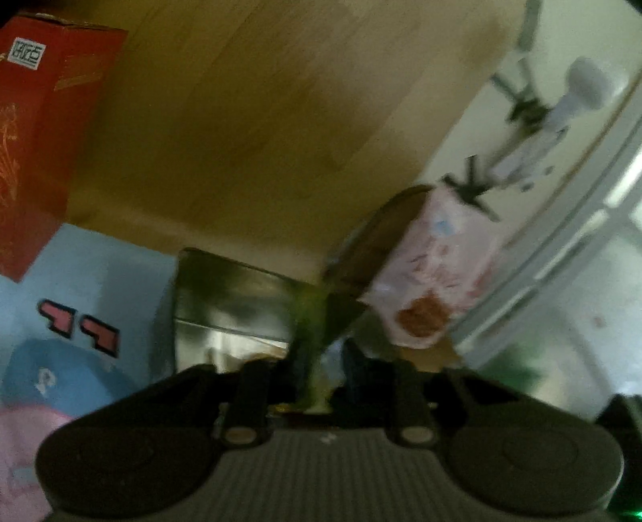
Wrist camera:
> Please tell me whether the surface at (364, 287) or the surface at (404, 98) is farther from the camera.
The surface at (364, 287)
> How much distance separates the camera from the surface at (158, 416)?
Approx. 6.1 cm
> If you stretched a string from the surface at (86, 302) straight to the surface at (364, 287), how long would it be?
Approx. 35.8 cm
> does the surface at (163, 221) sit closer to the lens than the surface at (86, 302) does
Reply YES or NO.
NO
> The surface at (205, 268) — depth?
Approx. 19.8 cm
